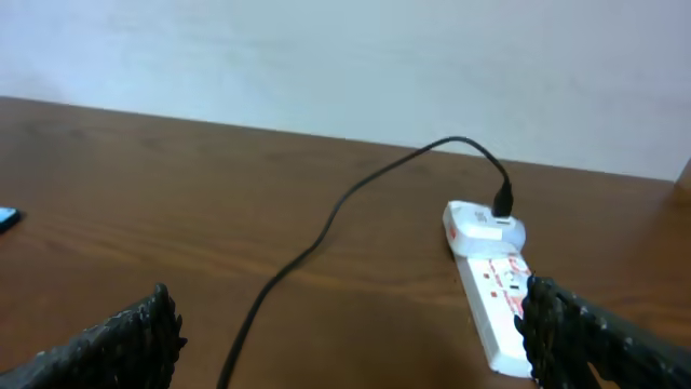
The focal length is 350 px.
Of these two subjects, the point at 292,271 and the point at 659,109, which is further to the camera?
the point at 659,109

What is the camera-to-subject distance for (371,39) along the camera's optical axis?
545 millimetres

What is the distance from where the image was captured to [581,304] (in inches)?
3.06

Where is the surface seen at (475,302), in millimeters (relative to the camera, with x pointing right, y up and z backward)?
(120, -98, -315)

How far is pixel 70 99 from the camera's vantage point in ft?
2.08

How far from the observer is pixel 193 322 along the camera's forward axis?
283 millimetres

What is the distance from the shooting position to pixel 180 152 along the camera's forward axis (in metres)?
0.53

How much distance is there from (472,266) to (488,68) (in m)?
0.36

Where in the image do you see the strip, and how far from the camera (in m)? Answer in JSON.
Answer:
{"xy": [491, 292], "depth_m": 0.310}

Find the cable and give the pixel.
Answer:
(323, 233)

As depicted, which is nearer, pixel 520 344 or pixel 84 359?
pixel 84 359

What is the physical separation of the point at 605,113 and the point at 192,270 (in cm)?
65.9

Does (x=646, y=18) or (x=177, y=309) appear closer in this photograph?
(x=177, y=309)

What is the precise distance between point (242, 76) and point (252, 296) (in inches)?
16.14

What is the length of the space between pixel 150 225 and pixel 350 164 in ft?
0.96

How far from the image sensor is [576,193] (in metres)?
0.55

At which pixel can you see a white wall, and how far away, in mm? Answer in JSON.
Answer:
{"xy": [346, 54], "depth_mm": 559}

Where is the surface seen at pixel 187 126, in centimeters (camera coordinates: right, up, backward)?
(-27.3, 11.6, -61.5)

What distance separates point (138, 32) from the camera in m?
0.57

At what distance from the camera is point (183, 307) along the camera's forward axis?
11.57 inches
